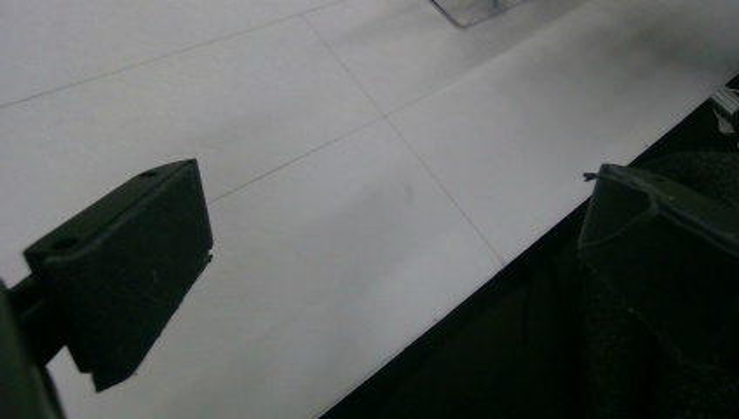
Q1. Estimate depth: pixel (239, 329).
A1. 16.0 cm.

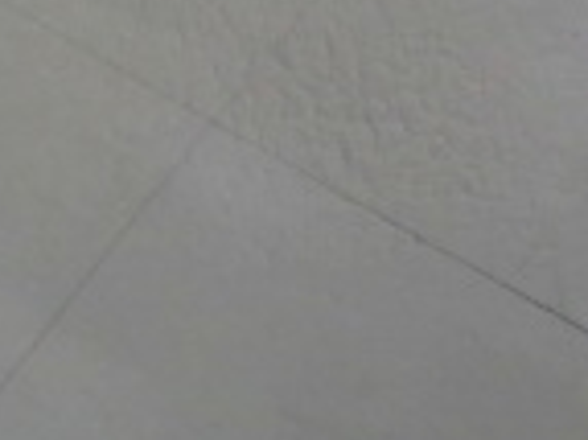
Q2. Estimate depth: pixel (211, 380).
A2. 18.3 cm.

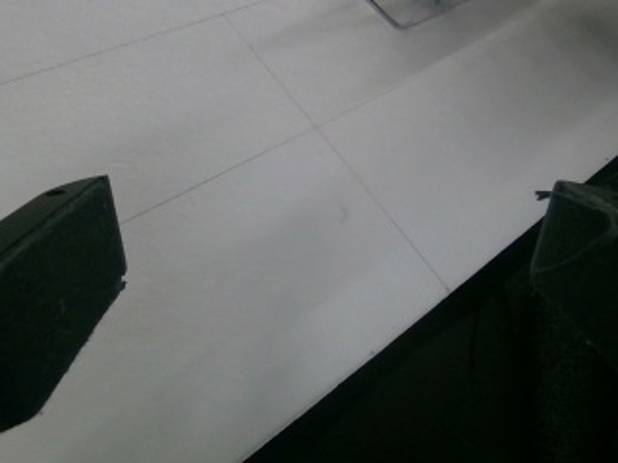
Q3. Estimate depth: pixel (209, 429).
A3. 15.3 cm.

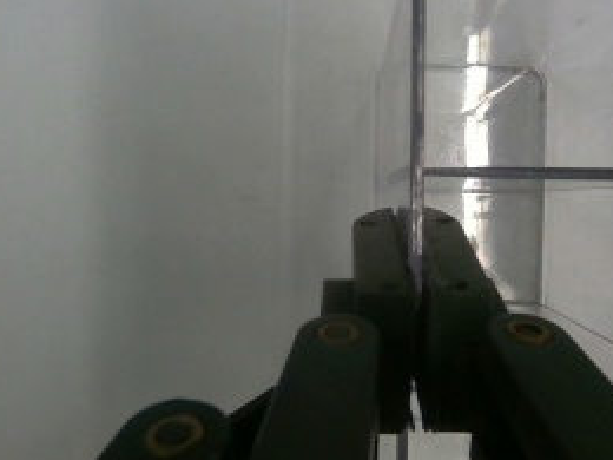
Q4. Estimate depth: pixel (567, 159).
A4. 16.9 cm.

